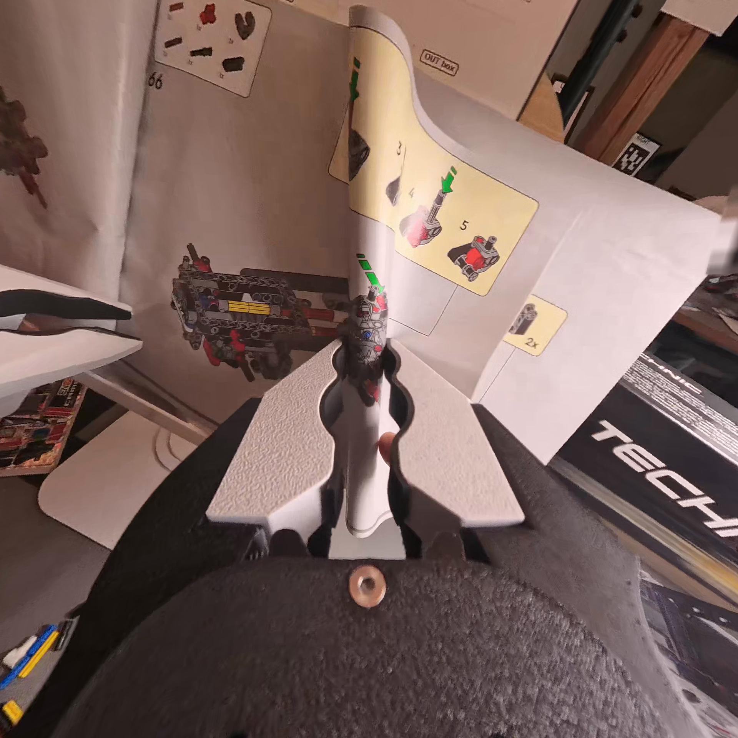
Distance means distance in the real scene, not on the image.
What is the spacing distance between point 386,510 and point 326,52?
204mm

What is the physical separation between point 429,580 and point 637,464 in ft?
0.608

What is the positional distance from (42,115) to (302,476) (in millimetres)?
203

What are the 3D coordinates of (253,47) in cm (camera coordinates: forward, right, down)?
(12.2, -4.6, -12.7)

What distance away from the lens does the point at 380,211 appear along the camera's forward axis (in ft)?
0.357

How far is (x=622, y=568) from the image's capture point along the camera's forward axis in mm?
194

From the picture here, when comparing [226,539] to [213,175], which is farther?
[213,175]

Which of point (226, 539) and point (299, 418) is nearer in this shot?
point (226, 539)

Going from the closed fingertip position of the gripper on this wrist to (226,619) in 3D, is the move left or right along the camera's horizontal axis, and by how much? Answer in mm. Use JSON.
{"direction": "left", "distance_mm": 21}

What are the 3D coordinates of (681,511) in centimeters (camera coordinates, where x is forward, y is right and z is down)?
(16.6, 16.8, 7.7)

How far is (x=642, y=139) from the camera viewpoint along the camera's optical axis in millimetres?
1930

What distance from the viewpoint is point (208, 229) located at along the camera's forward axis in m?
0.146

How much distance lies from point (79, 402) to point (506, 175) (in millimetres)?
428

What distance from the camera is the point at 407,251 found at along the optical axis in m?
0.136

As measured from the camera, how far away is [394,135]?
0.105 meters

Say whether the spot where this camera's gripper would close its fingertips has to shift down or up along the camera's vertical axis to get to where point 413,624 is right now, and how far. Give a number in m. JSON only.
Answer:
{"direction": "down", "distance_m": 0.052}

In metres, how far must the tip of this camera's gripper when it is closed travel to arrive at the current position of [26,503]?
0.336

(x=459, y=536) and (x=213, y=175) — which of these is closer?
(x=459, y=536)

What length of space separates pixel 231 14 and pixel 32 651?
384mm

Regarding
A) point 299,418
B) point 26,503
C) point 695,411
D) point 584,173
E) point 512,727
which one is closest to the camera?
point 512,727

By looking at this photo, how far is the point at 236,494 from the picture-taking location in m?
0.068

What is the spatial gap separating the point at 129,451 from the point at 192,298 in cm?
24.3

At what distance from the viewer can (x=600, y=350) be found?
0.142 metres

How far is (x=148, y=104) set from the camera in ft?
0.454

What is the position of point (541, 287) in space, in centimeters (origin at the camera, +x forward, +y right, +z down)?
(13.7, 7.7, -3.6)

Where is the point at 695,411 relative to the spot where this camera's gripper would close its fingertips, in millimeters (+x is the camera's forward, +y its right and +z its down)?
(15, 177, 37)

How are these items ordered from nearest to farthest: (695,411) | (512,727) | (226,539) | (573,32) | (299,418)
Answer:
(512,727) < (226,539) < (299,418) < (695,411) < (573,32)
